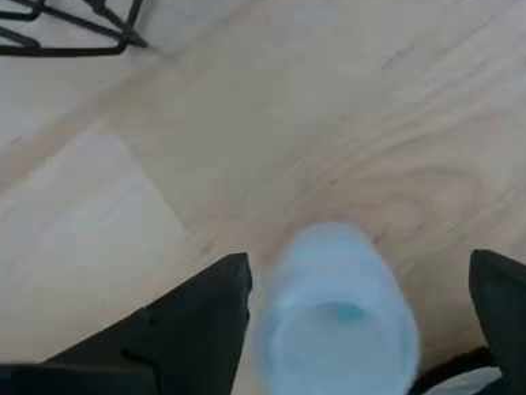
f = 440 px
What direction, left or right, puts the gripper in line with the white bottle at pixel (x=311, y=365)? left
